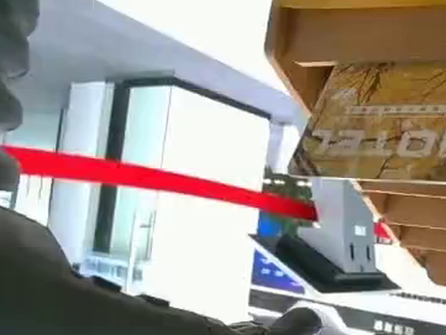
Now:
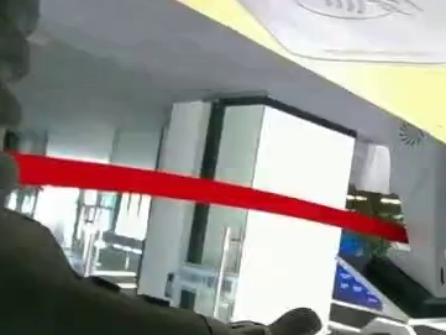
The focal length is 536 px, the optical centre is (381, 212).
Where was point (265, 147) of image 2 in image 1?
[173, 129]
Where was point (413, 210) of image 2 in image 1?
[322, 189]
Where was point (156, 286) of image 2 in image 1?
hidden
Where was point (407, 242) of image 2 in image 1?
[317, 221]
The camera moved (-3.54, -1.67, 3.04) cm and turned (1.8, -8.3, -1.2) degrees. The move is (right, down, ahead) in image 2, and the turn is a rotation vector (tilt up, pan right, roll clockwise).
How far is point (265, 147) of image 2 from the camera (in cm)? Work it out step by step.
Match in image 1: (173, 129)
Lens distortion: small
Without the rotation = (173, 129) rotated by (-1.8, 8.3, 1.2) degrees = (260, 146)
Shift in x = 260 - 265 = -5 px, too small to triangulate
Depth by eye ≈ 358.2 cm
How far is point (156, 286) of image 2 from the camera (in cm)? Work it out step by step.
Match in image 1: hidden, so can't triangulate
Depth by eye ≈ 387.1 cm
